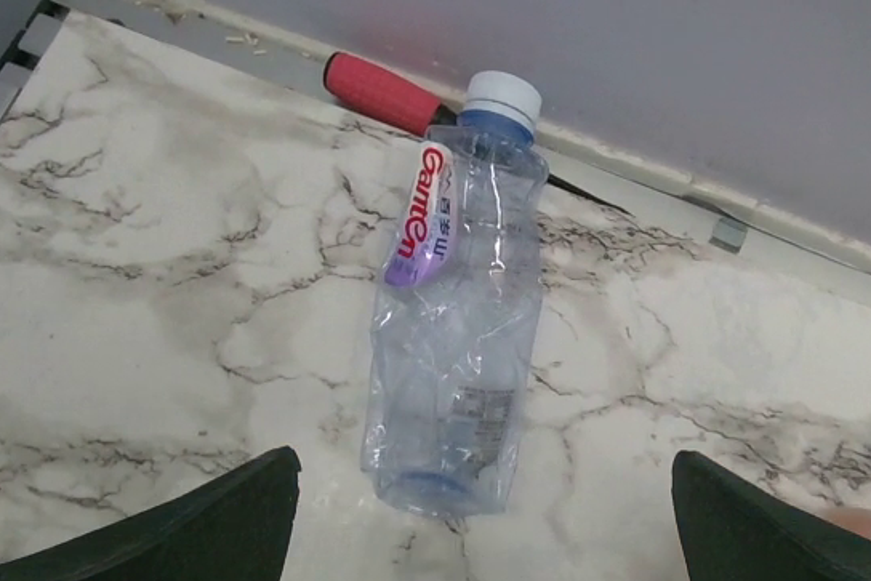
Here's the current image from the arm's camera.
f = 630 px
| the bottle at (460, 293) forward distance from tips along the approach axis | 12.4 cm |
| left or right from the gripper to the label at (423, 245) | Left |
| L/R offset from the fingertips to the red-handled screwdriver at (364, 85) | Left: 6.2 cm |
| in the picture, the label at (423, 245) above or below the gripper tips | Above |
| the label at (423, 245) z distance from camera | 25.6 cm |
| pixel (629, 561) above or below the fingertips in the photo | Below |
